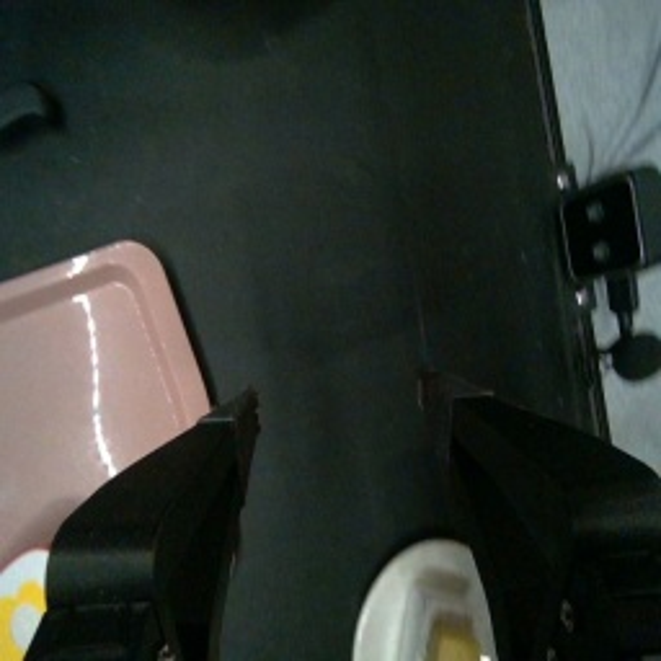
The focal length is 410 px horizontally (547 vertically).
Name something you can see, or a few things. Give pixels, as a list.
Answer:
- egg sushi (445, 633)

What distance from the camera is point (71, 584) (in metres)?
0.068

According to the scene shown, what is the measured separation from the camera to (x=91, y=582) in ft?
0.225

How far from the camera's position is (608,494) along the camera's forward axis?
0.073 meters

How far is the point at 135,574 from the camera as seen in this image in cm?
6.9

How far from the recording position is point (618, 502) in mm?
72

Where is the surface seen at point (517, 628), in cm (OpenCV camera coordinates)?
(4.5, 5.4, 9.8)

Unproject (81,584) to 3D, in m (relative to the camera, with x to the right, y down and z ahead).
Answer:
(-0.043, 0.032, 0.068)

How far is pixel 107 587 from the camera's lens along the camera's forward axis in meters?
0.069

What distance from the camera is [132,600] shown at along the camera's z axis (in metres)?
0.069

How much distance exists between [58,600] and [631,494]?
10.2 centimetres

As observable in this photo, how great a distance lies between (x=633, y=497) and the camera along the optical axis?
7.3cm
